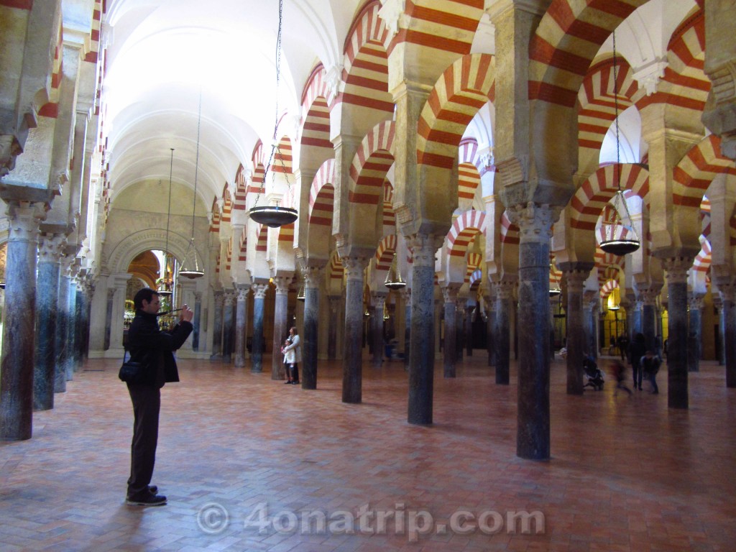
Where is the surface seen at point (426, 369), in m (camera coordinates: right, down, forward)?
(0.59, 0.94, 5.89)

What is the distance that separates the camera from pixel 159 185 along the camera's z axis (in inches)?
791

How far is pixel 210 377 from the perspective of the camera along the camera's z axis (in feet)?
37.6

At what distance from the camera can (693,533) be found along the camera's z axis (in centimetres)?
274

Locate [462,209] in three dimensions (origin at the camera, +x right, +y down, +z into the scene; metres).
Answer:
(2.14, -1.51, 13.20)

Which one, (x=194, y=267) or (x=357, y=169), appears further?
(x=194, y=267)

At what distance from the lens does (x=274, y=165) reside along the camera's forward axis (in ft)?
39.2

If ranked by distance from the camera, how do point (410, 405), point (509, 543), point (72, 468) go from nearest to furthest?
point (509, 543), point (72, 468), point (410, 405)

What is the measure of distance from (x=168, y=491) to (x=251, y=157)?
11269mm

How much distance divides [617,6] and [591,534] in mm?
3775

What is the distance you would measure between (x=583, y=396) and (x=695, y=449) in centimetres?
381

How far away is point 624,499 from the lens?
330 cm

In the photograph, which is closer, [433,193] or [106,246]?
[433,193]

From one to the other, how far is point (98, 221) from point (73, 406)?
7.98 meters

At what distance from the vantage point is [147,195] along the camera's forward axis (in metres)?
20.0

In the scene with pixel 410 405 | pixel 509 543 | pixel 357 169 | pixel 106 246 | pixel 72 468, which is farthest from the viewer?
pixel 106 246

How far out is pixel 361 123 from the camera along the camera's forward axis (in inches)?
329

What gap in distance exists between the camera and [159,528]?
107 inches

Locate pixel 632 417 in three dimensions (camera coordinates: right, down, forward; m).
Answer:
(2.86, 1.54, 6.30)

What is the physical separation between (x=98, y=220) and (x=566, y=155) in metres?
12.0

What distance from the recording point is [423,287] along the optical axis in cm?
594

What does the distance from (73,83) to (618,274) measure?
22.5 meters

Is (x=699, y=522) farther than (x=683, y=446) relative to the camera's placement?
No
